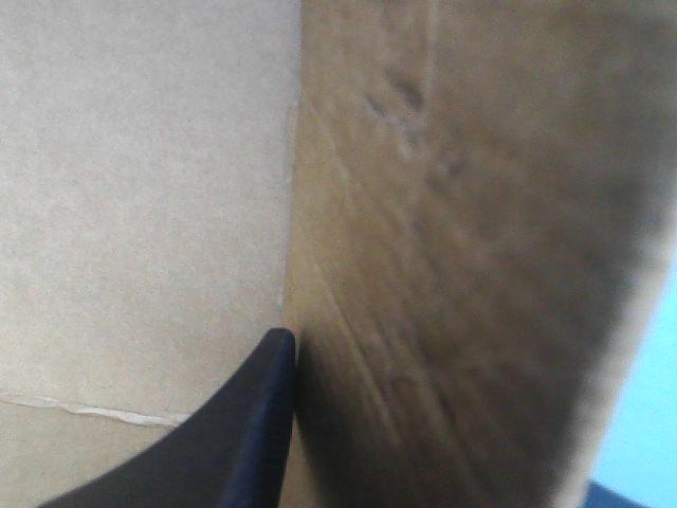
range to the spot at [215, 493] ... 6.0 centimetres
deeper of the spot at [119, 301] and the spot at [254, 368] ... The spot at [119, 301]
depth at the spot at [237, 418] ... 8.1 centimetres
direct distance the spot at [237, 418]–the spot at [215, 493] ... 2.1 centimetres
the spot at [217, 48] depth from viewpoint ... 14.7 centimetres
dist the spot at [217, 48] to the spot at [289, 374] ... 9.3 centimetres
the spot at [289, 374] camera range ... 10.5 centimetres
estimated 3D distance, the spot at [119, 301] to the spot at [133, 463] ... 11.0 centimetres
